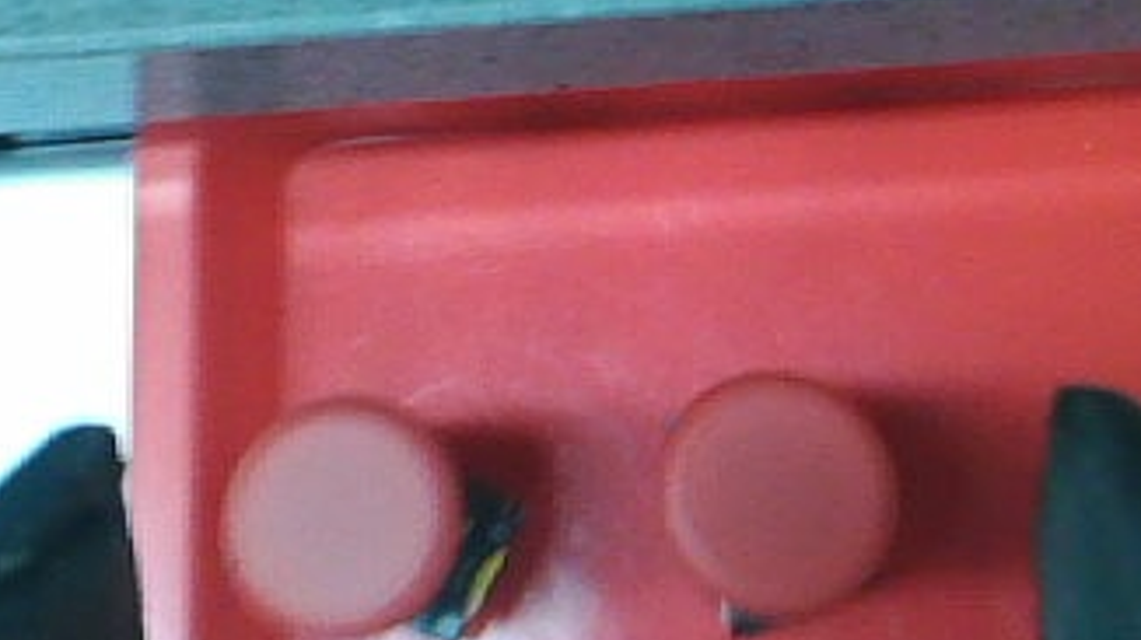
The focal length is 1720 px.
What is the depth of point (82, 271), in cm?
36.3
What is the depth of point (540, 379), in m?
0.344
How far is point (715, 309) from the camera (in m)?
0.345
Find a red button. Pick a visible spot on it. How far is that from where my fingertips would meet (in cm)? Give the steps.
Where the fingertips would meet: pixel (614, 540), depth ≈ 11.7 cm
Red button: pixel (344, 508), depth ≈ 26.9 cm
Ahead = object depth - fingertip depth = 26.9 - 11.7 = 15.2 cm
Right of the fingertips ≈ -3.8 cm
Down from the fingertips ≈ 3.7 cm
Distance = √(ahead² + right² + down²) = √(15.2² + (-3.8)² + 3.7²) = 16.1 cm
